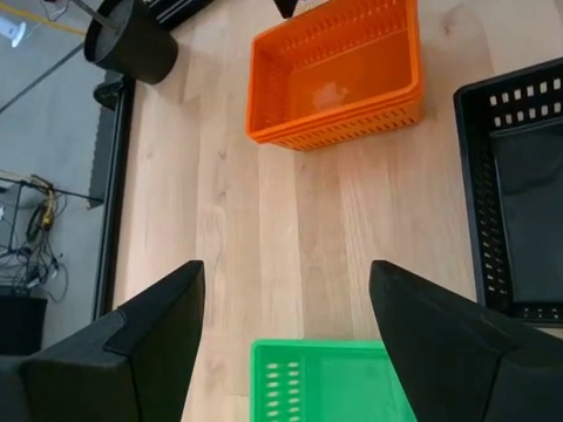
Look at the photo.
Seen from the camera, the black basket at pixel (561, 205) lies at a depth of 26.8 centimeters.
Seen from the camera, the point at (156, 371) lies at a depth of 6.7 centimeters.
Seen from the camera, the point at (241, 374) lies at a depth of 37.1 centimeters.
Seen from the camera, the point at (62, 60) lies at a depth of 294.5 centimeters.
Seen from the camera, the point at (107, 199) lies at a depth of 55.4 centimeters.
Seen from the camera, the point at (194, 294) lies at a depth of 9.0 centimeters.
